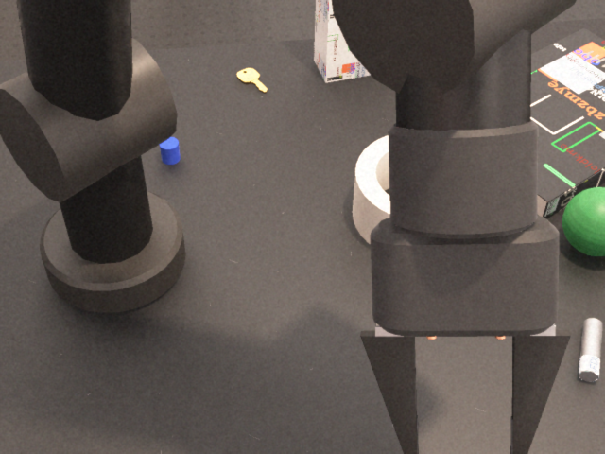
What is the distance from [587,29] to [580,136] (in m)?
0.218

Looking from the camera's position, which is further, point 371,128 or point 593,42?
point 593,42

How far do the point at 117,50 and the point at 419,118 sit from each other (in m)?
0.211

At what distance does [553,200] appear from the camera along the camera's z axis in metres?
0.725

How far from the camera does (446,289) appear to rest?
41.5 centimetres

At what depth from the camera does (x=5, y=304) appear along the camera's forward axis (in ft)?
2.193

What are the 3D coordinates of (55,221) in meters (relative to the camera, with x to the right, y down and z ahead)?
(-0.198, -0.004, 0.682)

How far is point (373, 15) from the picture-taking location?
39.5cm

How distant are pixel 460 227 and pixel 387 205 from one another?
28.6 cm

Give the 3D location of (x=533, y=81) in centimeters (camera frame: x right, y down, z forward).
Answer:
(22.7, -14.3, 83.6)

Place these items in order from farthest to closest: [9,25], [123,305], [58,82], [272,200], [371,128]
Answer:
[9,25] → [371,128] → [272,200] → [123,305] → [58,82]

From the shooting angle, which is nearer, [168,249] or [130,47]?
[130,47]

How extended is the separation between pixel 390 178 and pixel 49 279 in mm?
352

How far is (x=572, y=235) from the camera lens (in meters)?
0.691

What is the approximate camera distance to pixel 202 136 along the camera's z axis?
808 millimetres

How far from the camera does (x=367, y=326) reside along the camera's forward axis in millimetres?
659

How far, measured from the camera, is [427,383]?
625 millimetres
